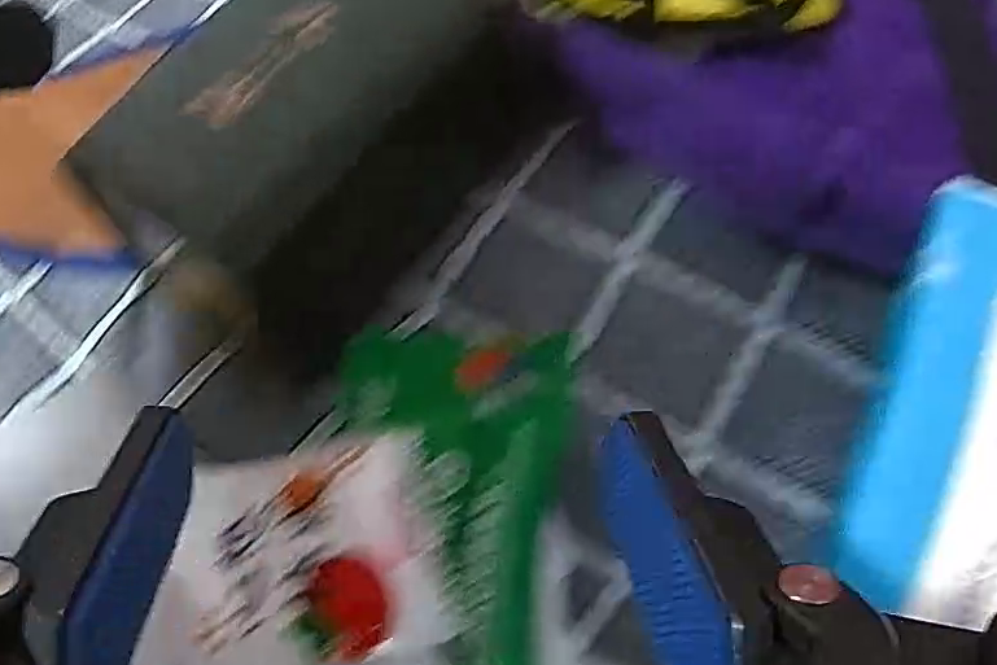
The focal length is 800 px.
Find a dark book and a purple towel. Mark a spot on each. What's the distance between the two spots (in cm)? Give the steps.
Dark book: pixel (314, 135), depth ~ 18.7 cm
Purple towel: pixel (825, 140), depth ~ 18.3 cm
Offset across the image ~ 12.9 cm
Depth offset = 18.7 - 18.3 = 0.4 cm
Straight-line distance = sqrt(offset across the image**2 + depth offset**2) = sqrt(12.9**2 + 0.4**2) = 12.9 cm
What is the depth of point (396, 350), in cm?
19.8
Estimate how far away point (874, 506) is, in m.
0.115
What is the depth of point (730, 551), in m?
0.080
